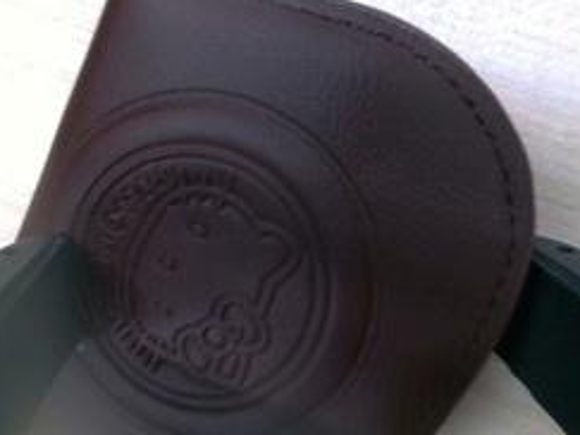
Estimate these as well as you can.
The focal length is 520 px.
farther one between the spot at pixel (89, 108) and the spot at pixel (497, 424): The spot at pixel (497, 424).
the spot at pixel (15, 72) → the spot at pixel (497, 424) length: 14 cm.
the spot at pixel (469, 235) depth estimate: 8 cm.
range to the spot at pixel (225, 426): 9 cm.
